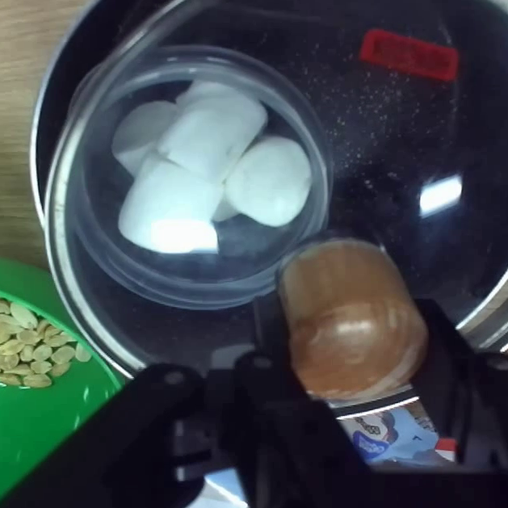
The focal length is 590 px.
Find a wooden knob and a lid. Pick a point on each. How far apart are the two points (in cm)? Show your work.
Wooden knob: at (350, 318), depth ≈ 14.8 cm
Lid: at (493, 164), depth ≈ 19.1 cm
Gap across the image ≈ 7.1 cm
Depth gap = 19.1 − 14.8 = 4.3 cm
Straight-line distance = √(gap across the image² + depth gap²) = √(7.1² + 4.3²) = 8.3 cm
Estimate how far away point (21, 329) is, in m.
0.318
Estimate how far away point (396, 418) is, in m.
0.311
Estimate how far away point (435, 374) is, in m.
0.145
